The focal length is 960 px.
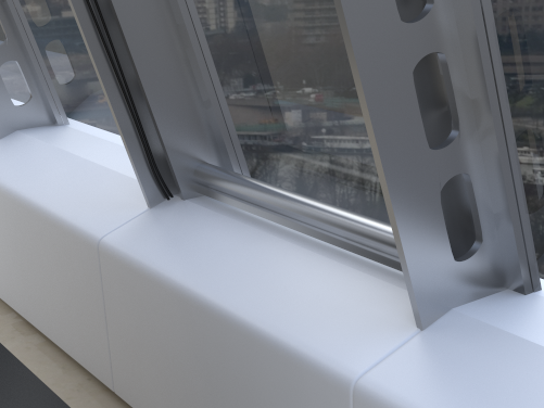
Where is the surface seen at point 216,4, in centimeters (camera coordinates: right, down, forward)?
(-17, -60, 294)

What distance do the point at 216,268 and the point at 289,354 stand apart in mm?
528

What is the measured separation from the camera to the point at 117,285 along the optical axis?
3.18 metres

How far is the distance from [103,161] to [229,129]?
0.84 meters

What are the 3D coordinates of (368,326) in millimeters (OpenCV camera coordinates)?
(235, 298, 2340)

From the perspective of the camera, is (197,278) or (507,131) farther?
(197,278)

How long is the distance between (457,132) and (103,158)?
6.82ft

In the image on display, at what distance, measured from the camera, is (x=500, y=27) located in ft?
6.71

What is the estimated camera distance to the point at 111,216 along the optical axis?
338 centimetres

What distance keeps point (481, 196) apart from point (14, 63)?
3181 millimetres

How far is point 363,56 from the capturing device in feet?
6.49

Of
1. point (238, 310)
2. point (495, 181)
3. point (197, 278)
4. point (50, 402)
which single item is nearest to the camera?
point (50, 402)

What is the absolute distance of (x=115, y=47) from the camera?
3.13 meters

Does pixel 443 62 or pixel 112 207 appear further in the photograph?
pixel 112 207

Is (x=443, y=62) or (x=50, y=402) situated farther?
(x=443, y=62)

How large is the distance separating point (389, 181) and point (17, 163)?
249 cm

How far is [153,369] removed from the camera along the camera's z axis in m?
3.07

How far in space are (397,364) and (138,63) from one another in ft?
4.66

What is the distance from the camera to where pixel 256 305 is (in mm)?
2577

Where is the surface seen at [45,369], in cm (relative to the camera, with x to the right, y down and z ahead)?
(-89, 65, 374)

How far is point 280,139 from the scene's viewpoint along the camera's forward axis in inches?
119

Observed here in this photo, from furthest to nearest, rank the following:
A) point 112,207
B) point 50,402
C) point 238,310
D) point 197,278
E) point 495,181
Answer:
point 112,207 > point 197,278 > point 238,310 > point 495,181 > point 50,402

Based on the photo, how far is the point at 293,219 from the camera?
2886 millimetres
